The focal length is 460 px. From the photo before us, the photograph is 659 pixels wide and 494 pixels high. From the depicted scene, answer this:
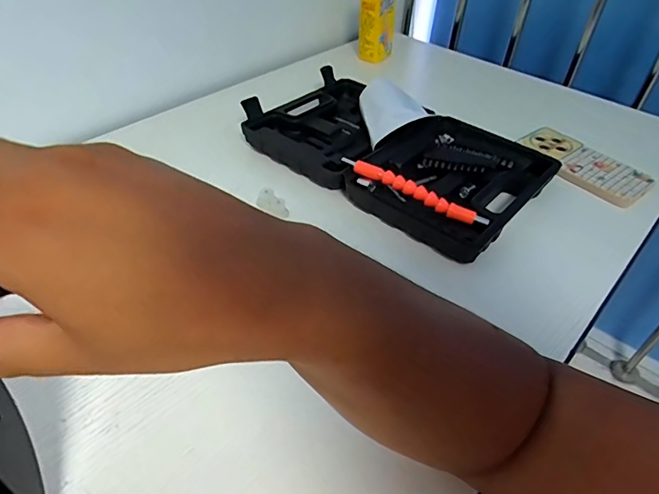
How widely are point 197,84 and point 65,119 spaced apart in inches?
16.43

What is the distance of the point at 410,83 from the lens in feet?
3.53

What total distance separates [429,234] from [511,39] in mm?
682

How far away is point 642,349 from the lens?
110.9 cm

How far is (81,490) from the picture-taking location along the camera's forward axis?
296 millimetres

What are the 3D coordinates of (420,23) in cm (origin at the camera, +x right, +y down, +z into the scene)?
(21.6, -53.2, 109.6)

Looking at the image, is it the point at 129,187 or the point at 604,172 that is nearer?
the point at 129,187

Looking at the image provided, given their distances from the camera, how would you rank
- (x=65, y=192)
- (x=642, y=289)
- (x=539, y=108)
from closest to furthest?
(x=65, y=192) → (x=539, y=108) → (x=642, y=289)

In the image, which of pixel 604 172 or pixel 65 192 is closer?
pixel 65 192

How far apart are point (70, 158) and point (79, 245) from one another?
0.096 feet

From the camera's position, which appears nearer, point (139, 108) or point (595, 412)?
point (595, 412)

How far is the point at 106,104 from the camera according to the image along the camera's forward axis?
4.819 feet

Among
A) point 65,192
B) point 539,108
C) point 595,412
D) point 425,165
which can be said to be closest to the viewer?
point 65,192

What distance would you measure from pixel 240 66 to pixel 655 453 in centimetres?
141.2

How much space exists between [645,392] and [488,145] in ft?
3.02

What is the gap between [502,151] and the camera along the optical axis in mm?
565

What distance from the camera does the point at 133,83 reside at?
1535mm

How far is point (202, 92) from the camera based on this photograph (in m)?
1.52

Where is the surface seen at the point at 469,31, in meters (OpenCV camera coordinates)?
(0.291, -0.449, 0.957)

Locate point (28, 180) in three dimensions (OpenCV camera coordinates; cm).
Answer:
(-7.8, -1.7, 12.0)

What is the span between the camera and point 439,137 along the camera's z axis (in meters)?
0.59

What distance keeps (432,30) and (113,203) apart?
112.0 cm

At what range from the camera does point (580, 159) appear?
60.6cm
